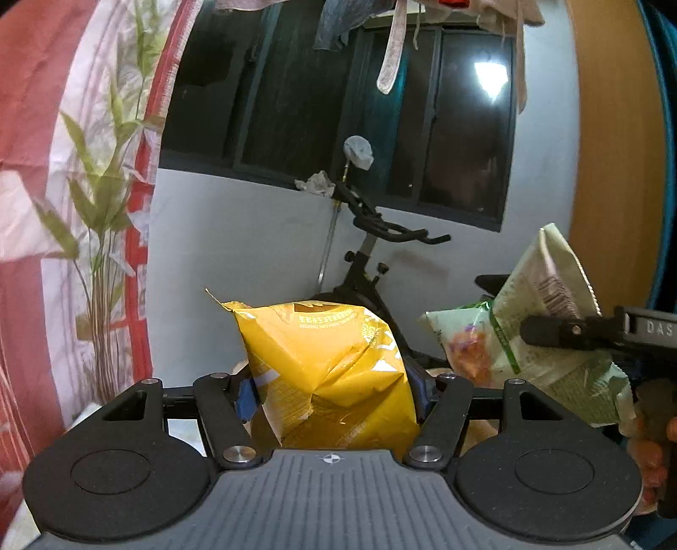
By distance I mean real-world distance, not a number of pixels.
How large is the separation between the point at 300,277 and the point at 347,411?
1.570 m

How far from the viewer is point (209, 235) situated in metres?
1.148

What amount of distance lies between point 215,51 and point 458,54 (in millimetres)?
1307

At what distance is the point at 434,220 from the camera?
1442mm

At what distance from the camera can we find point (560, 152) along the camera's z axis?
1041mm

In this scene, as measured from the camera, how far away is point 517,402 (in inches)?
2.87

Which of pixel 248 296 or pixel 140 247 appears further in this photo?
pixel 248 296

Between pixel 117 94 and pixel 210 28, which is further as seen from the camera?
pixel 210 28

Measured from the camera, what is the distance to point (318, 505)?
0.045 metres

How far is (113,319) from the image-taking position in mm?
568

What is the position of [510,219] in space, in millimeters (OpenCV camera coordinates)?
(794, -299, 1225)

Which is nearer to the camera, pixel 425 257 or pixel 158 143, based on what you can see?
pixel 158 143

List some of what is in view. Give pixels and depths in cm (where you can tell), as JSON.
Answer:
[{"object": "exercise bike", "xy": [359, 271], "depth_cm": 139.2}, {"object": "yellow snack bag", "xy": [330, 372], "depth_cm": 9.7}, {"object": "green bag", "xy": [518, 303]}, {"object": "dark window", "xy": [339, 106]}]

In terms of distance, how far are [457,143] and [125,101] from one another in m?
1.505

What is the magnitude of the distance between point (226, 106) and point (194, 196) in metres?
0.512

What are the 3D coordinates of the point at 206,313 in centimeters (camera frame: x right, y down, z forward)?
(-51.0, 10.8, 121.9)

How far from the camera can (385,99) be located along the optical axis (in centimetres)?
171.4

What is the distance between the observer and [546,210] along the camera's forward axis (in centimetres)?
111.8
